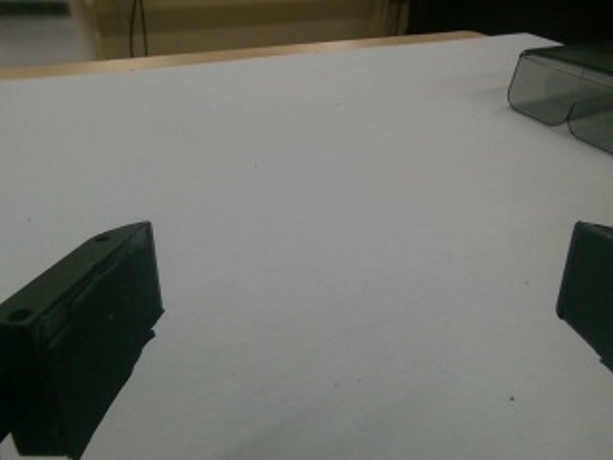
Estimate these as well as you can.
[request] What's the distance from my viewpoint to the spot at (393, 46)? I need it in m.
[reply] 0.525 metres or so.
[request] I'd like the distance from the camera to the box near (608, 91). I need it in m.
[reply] Depth: 0.309 metres.
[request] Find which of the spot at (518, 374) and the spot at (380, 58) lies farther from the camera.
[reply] Farther: the spot at (380, 58)
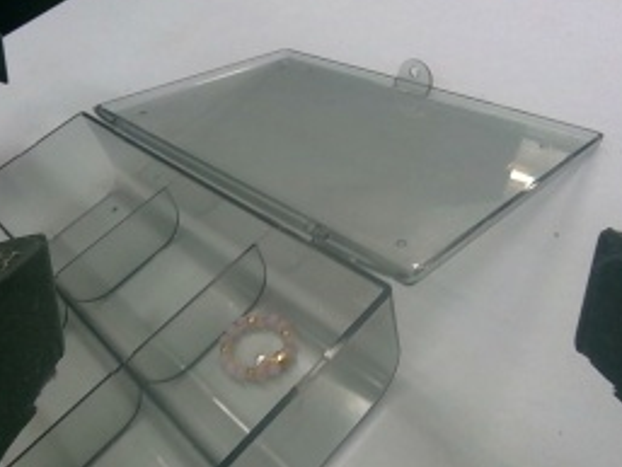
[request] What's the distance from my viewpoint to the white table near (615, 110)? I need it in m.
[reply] 0.227 metres or so.
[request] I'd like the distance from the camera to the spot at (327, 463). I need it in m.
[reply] Depth: 0.153 metres.
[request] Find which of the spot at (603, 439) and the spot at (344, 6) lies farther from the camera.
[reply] Farther: the spot at (344, 6)
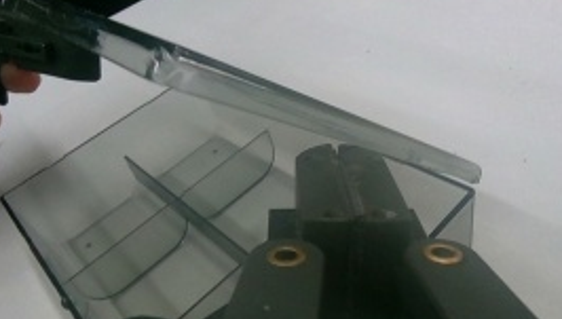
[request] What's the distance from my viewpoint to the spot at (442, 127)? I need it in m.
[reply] 0.249 metres or so.
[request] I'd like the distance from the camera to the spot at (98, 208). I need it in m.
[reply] Depth: 0.263 metres.
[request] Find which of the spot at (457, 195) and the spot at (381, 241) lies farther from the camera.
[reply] Farther: the spot at (457, 195)
